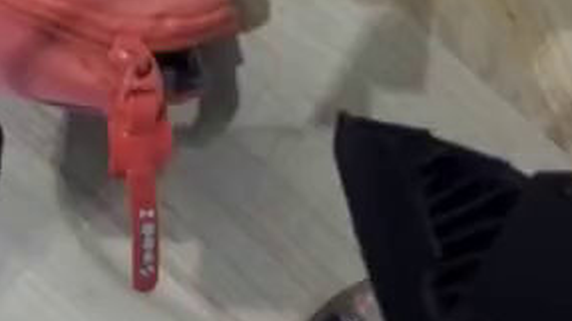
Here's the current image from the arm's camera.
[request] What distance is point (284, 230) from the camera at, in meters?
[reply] Approximately 0.29 meters.
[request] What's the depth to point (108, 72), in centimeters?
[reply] Approximately 19 centimeters.
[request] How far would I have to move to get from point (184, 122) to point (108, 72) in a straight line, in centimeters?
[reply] Approximately 8 centimeters.
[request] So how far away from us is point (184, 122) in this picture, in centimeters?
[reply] Approximately 28 centimeters.
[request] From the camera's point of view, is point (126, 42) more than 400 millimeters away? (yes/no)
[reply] No.
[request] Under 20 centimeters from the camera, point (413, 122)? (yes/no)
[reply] No.
